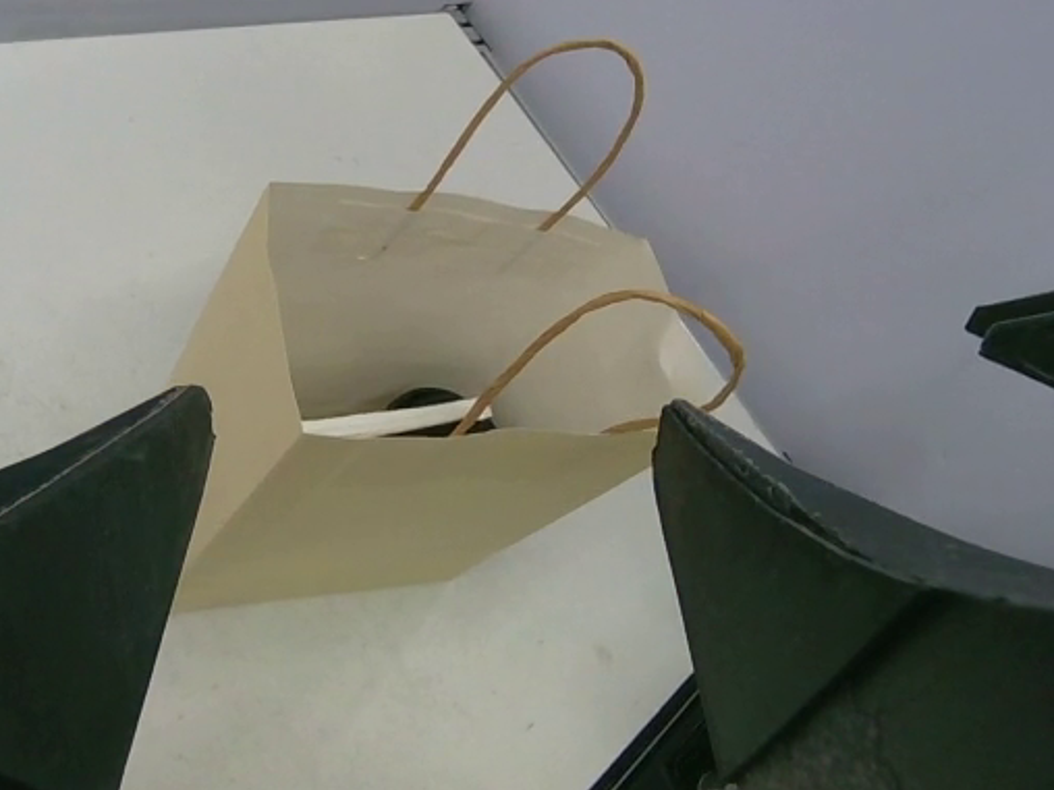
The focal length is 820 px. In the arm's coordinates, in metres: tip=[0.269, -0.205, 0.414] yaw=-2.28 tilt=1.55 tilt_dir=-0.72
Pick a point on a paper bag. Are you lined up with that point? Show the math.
Paper bag: at (357, 297)
Where the gripper would land if lowered straight down: (90, 755)
Offset right in the picture: about 0.053 m
Offset up in the picture: about 0.197 m
Picture right, in the arm's axes = (cos(yaw), sin(yaw)) = (cos(-2.28), sin(-2.28)) = (-0.651, -0.759)
Picture up, in the arm's axes = (-sin(yaw), cos(yaw)) = (0.759, -0.651)
Move = offset right * picture right + offset up * picture up = 0.053 * (-0.651, -0.759) + 0.197 * (0.759, -0.651) = (0.115, -0.168) m
Goal = tip + move = (0.269, -0.205) + (0.115, -0.168) = (0.384, -0.373) m
Distance to move = sqrt(0.115^2 + (-0.168)^2) = 0.204 m
Lined up (within 0.02 m)? 0.204 >= 0.02, so no
